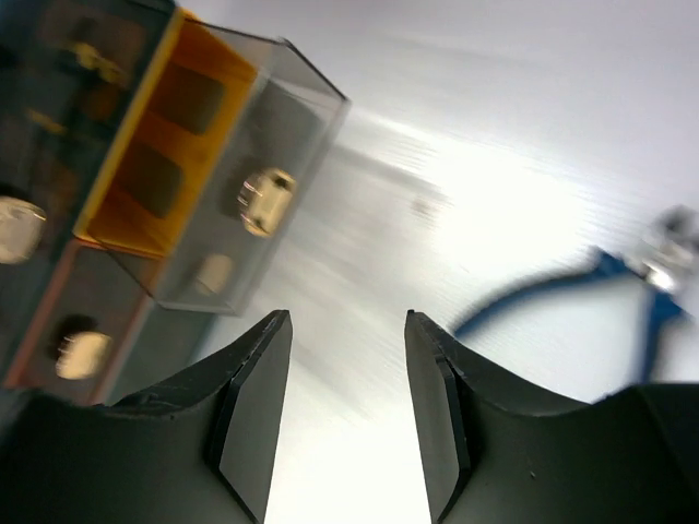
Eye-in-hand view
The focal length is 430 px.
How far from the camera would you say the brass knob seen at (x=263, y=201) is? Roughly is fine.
10in.
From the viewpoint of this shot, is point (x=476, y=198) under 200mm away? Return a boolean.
False
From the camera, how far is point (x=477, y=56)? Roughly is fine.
13in.
